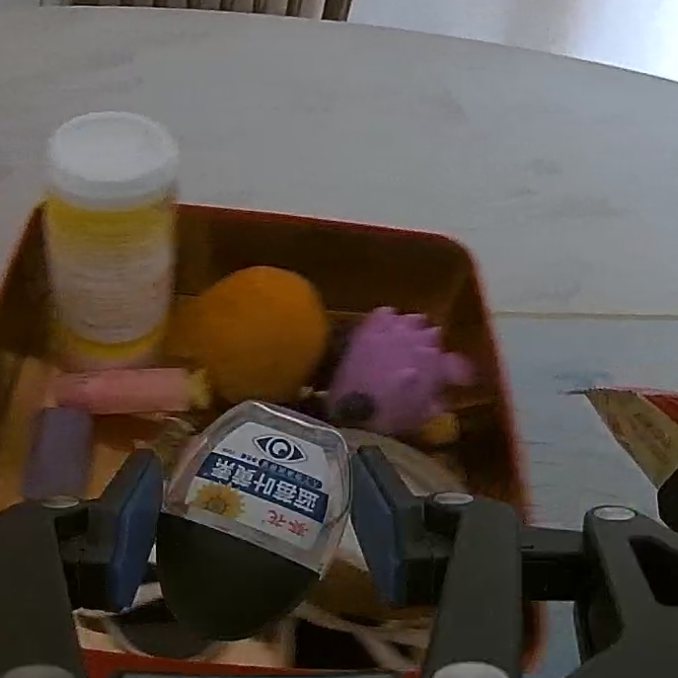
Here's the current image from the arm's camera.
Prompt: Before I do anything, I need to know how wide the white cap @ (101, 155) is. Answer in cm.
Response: The real width of the white cap @ (101, 155) is roughly 4.2 cm.

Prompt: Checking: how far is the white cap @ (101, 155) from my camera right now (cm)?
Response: From where the picture was taken, the white cap @ (101, 155) is about 22.9 cm away.

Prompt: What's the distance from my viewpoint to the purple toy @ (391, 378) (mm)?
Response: Relative to the camera, the purple toy @ (391, 378) sits at a depth of 261 mm.

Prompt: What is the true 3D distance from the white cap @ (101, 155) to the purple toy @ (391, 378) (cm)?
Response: The direct distance between the white cap @ (101, 155) and the purple toy @ (391, 378) works out to 12.7 cm.

